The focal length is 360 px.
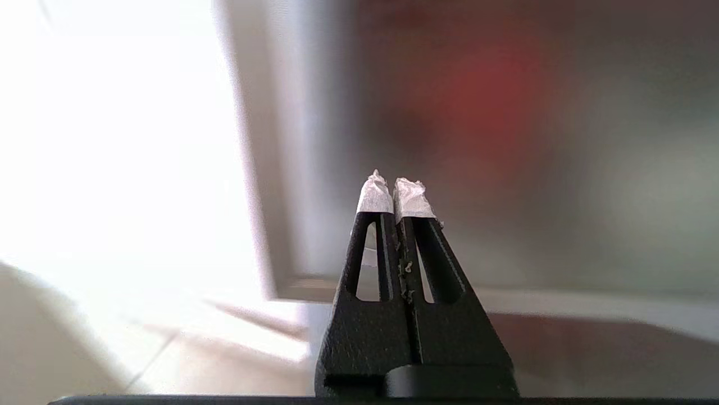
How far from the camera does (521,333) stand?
0.500m

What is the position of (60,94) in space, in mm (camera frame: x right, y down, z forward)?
(-678, -244, 800)

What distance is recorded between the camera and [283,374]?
49.68 inches

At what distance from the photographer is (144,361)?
126.4cm

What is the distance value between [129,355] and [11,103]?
0.888 m

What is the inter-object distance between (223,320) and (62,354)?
2.030 feet

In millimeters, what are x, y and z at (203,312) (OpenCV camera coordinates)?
(-554, 381, 1251)

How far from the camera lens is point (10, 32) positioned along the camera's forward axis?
743mm

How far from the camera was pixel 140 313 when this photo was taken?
1361mm

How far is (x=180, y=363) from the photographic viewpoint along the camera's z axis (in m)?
1.267

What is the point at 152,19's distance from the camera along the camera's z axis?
2.151 feet

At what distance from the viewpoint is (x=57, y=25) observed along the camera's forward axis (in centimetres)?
72.8

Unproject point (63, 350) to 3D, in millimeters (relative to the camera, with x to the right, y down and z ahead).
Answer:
(-1088, 534, 1290)

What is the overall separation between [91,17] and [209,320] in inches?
37.54

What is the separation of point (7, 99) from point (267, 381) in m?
1.088

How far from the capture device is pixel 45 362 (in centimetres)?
125.6
